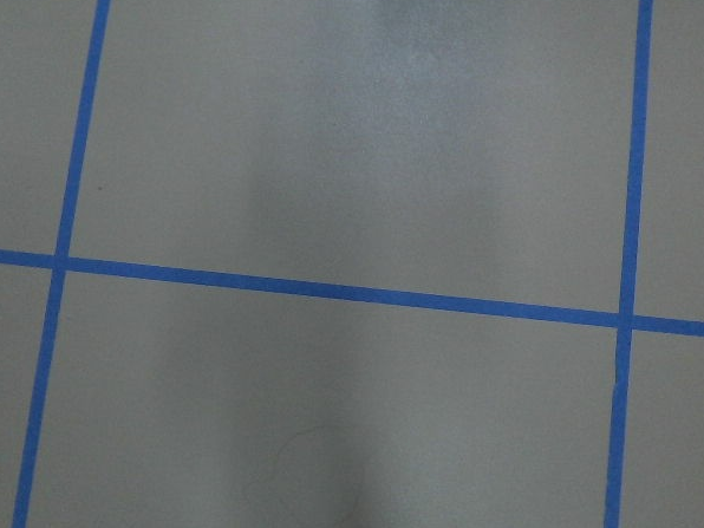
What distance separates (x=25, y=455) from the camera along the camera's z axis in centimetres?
38.4

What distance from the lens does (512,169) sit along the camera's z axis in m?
0.39

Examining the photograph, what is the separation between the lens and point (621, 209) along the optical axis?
382 mm

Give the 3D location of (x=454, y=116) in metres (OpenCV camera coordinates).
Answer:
(0.074, -0.106, 0.393)

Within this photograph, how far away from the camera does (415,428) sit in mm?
375

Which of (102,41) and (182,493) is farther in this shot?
(102,41)

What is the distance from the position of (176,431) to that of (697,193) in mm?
400

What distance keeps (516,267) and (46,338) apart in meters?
0.34

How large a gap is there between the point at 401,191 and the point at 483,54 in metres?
0.12

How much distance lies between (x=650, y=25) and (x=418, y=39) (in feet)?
0.55

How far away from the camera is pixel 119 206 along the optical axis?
15.62 inches

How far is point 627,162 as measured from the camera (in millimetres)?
385

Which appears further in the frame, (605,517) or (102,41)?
(102,41)

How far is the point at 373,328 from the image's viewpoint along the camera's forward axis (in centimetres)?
38.2

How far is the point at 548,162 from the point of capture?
0.39 m

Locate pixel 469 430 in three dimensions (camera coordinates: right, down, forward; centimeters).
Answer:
(8.0, 11.4, 37.3)

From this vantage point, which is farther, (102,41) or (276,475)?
(102,41)

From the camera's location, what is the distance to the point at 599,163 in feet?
1.26

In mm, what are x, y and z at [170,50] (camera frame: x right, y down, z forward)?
(-134, -159, 406)

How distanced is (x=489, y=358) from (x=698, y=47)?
0.884ft

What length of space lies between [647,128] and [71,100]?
1.374ft
